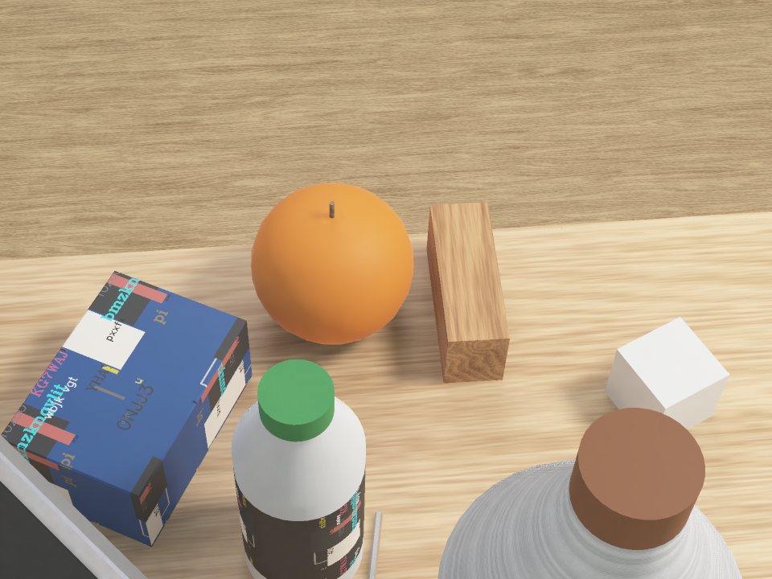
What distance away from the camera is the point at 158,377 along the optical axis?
640 mm

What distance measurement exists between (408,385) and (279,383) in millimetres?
173

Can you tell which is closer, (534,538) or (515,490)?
(534,538)

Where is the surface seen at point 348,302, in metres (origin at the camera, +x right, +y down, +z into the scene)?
(-0.018, 0.006, 0.662)

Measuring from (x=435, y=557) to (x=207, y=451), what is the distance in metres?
0.124

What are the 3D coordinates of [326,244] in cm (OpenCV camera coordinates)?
(-2.9, -2.1, 65.9)

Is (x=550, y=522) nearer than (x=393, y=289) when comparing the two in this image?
Yes

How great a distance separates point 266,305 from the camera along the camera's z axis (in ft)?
2.238

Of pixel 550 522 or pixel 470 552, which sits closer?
pixel 550 522

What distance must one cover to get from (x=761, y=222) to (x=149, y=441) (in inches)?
14.45

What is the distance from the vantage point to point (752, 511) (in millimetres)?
663

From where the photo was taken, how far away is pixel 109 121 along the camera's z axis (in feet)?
6.344

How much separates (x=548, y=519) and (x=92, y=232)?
153.7cm

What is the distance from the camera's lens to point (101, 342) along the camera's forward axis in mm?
650

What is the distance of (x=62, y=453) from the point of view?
2.017 feet

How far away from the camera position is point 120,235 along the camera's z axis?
1814mm

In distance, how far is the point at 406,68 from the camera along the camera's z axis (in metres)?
2.010
